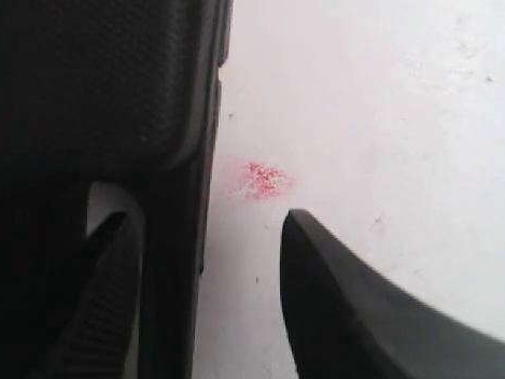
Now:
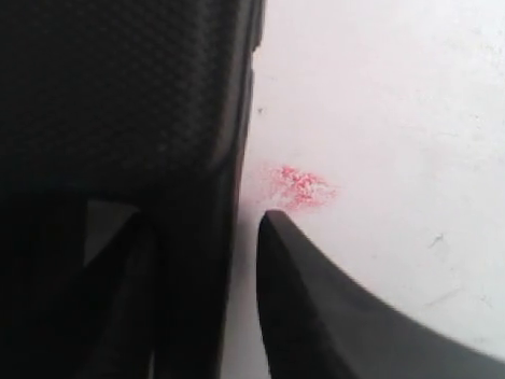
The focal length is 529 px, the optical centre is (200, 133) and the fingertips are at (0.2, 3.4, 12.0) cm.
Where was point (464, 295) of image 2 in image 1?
[400, 269]
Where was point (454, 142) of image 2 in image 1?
[388, 141]
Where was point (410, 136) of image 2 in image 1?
[352, 136]
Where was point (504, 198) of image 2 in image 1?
[429, 187]
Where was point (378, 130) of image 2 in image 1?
[326, 132]
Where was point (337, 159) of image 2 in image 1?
[294, 156]
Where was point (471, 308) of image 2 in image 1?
[406, 280]
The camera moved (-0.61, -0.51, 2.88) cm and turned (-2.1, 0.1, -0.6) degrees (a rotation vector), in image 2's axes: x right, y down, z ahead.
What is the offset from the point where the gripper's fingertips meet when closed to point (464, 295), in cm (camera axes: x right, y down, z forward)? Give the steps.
Same point in image 1: (400, 269)
Lens distortion: small
Without the rotation = (400, 269) rotated by (2.1, -0.1, 0.6) degrees = (396, 250)
Parallax in x = 396 - 464 = -68 px
Pixels from centre = 396 - 200 = 196 px
Depth = (focal length * move right - pixels from centre * move ahead) / parallax = (529 * (-0.61) - 196 * 2.88) / (-68) = (-322.69 - 564.48) / (-68) = -887.17 / (-68) = 13.0 cm
Right of the camera = (x - centre x) * depth / focal length = (464 - 200) * 13.0 / 529 = 6.5 cm
Down from the camera = (y - centre y) * depth / focal length = (295 - 133) * 13.0 / 529 = 4.0 cm
From the fingertips = (right, down, depth) - fingertips = (6.5, 4.0, 13.0) - (0.2, 3.4, 12.0) = (6.3, 0.6, 1.0) cm
Between the fingers? no
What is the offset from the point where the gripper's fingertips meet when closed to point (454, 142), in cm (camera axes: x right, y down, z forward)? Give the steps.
Same point in image 1: (388, 141)
Lens distortion: small
Without the rotation = (388, 141) rotated by (2.1, -0.1, 0.6) degrees = (387, 124)
Parallax in x = 387 - 454 = -67 px
Pixels from centre = 387 - 200 = 187 px
Depth = (focal length * move right - pixels from centre * move ahead) / parallax = (529 * (-0.61) - 187 * 2.88) / (-67) = (-322.69 - 538.56) / (-67) = -861.25 / (-67) = 12.9 cm
Right of the camera = (x - centre x) * depth / focal length = (454 - 200) * 12.9 / 529 = 6.2 cm
Down from the camera = (y - centre y) * depth / focal length = (142 - 133) * 12.9 / 529 = 0.2 cm
From the fingertips = (right, down, depth) - fingertips = (6.2, 0.2, 12.9) - (0.2, 3.4, 12.0) = (6.0, -3.2, 0.9) cm
Between the fingers? no
